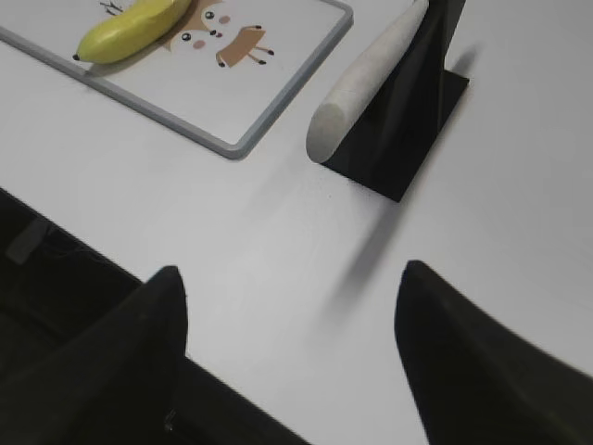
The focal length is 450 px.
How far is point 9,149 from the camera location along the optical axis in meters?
0.387

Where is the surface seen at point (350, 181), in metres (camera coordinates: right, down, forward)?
(0.043, -0.020, 0.375)

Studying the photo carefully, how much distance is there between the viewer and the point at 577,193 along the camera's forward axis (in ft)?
1.210

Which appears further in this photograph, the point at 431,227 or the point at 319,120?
the point at 431,227

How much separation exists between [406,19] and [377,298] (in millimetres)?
183

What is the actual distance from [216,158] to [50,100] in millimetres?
167

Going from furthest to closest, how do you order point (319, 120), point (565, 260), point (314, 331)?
1. point (565, 260)
2. point (314, 331)
3. point (319, 120)

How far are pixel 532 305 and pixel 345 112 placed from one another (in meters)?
0.209

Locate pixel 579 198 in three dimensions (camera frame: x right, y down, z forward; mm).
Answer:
(224, -5, 366)

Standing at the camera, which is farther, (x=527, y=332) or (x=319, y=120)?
(x=527, y=332)

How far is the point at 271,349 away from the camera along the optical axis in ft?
1.003

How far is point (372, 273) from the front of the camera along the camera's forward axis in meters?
0.334

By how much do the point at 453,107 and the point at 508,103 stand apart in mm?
52

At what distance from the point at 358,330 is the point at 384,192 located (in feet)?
0.374

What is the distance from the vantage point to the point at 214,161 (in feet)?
1.258

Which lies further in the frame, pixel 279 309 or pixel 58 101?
pixel 58 101

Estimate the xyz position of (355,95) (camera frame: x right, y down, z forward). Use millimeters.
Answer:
(28, -54, 226)

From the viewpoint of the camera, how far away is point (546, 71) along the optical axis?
17.14 inches

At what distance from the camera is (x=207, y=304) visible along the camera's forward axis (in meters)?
0.321

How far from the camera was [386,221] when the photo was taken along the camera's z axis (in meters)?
0.356

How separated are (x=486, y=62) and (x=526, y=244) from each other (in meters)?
0.193

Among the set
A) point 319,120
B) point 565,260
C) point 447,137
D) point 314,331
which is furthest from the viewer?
point 447,137

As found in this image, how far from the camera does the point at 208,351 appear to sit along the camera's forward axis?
0.305 meters
